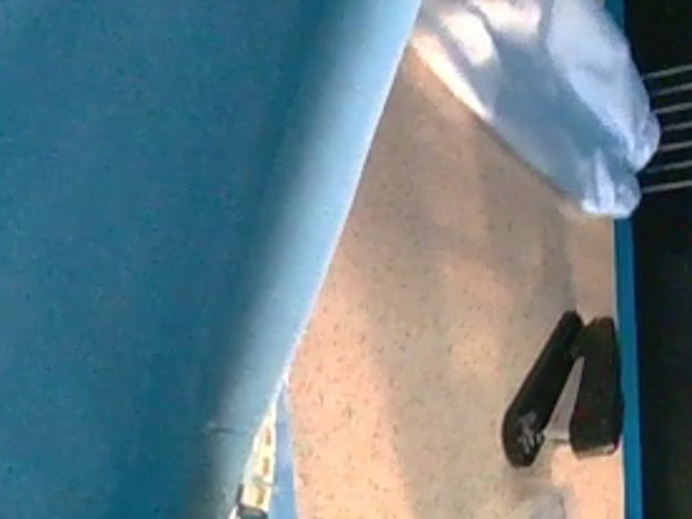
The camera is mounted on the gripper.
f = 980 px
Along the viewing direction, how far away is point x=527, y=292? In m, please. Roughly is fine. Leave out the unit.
0.74
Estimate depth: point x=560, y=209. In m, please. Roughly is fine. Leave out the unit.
0.81
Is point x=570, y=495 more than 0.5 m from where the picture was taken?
yes
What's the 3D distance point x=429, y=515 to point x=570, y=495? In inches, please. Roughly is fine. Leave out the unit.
7
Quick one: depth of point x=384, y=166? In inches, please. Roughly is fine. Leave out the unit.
24
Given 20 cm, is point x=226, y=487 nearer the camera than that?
yes
